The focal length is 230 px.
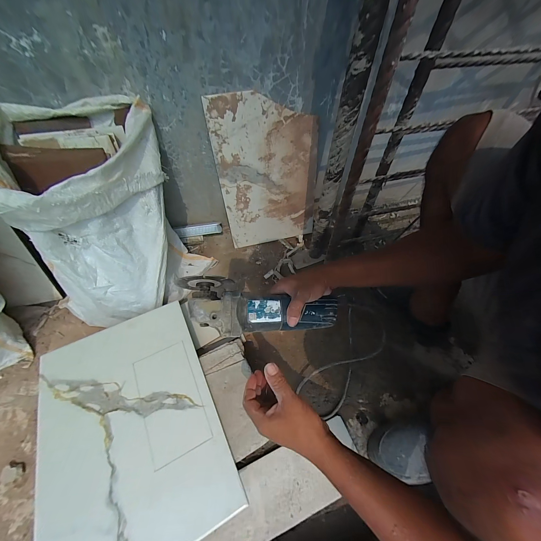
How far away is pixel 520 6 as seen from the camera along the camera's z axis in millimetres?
498

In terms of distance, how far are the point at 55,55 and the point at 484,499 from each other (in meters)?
0.769

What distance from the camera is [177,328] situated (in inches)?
20.37

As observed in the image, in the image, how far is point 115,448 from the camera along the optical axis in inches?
15.88

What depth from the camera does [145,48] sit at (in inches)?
16.40

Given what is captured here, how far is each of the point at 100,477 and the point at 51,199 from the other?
0.445m

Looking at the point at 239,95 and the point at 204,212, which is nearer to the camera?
the point at 239,95

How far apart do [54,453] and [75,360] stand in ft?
0.501

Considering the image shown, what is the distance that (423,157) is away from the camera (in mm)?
767

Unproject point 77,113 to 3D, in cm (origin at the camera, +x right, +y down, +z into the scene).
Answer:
(-36.9, -30.1, 44.8)

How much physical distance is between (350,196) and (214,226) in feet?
1.368

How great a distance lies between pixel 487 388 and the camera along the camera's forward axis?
0.712 ft

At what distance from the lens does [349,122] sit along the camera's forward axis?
0.446 meters

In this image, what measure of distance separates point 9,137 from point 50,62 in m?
0.157

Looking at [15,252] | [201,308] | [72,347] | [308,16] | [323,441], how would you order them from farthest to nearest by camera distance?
[15,252] → [72,347] → [308,16] → [201,308] → [323,441]

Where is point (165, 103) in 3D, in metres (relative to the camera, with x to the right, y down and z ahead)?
(-0.218, -0.348, 0.489)

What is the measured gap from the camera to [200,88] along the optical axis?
48.2cm

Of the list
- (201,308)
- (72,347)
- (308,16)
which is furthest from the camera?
(72,347)

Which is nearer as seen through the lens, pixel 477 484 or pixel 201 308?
pixel 477 484

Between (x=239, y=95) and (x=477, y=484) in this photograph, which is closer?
(x=477, y=484)

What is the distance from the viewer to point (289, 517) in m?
0.421

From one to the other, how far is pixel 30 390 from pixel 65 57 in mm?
670

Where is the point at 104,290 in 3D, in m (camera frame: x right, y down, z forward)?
(-0.364, 0.045, 0.515)
